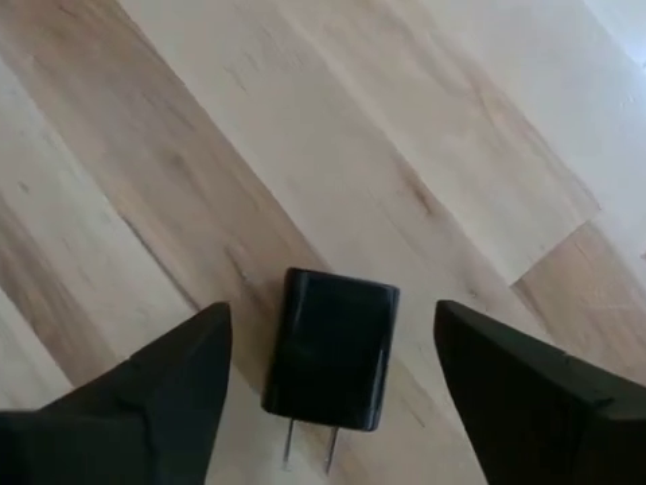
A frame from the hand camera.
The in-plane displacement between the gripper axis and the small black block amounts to 0.1 inches left and 0.4 inches down.
